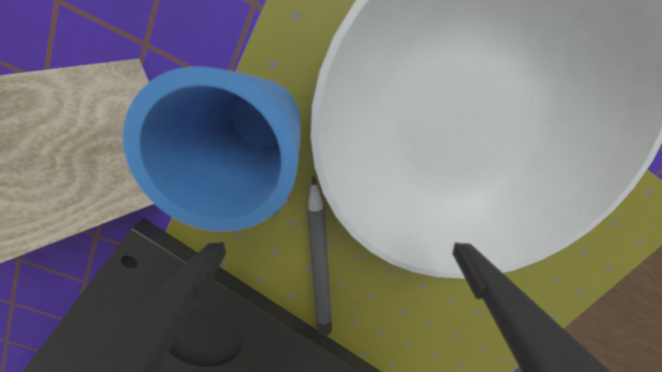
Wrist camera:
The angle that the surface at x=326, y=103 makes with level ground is 64°.
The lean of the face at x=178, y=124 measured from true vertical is 4°.
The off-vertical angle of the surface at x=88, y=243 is 90°.
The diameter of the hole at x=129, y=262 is 0.9 centimeters.
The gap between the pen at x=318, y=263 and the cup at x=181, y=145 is 2.0 centimeters.
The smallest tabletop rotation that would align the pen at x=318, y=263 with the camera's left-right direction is 87°.
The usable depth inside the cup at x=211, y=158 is 6.8 centimeters.
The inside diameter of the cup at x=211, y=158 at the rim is 4.1 centimeters.
